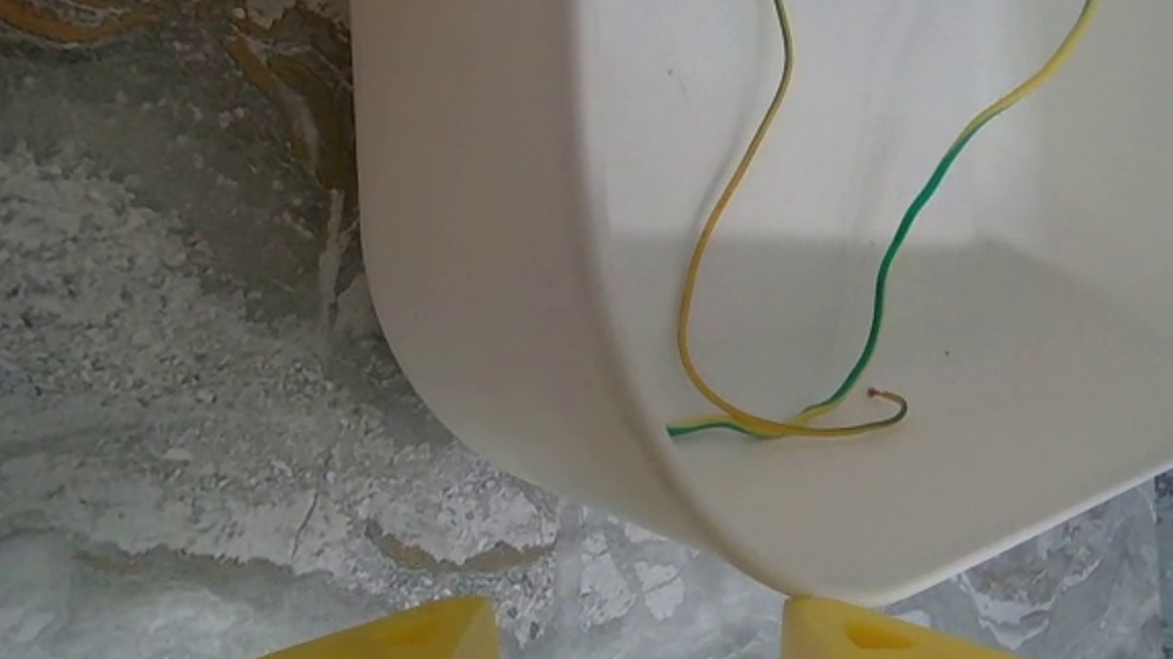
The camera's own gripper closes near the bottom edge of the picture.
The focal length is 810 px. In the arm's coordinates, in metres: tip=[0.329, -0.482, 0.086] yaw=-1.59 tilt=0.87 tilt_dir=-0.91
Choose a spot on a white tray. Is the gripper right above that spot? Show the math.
White tray: at (478, 318)
Spot straight below the gripper: (395, 555)
Gap right in the picture ≈ -0.012 m (measured parallel to the ground, though from here the point appears right of the landing spot)
Gap up in the picture ≈ 0.038 m
Picture right, in the arm's axes = (cos(yaw), sin(yaw)) = (cos(-1.59), sin(-1.59)) = (-0.019, -1.000)
Picture up, in the arm's axes = (-sin(yaw), cos(yaw)) = (1.000, -0.019)
Move = gap right × picture right + gap up × picture up = -0.012 × (-0.019, -1.000) + 0.038 × (1.000, -0.019) = (0.038, 0.011) m
Target = tip + move = (0.329, -0.482) + (0.038, 0.011) = (0.367, -0.471) m
Distance to move = √(0.038² + 0.011²) = 0.040 m
Lined up (within 0.02 m)? 0.040 ≥ 0.02, so no
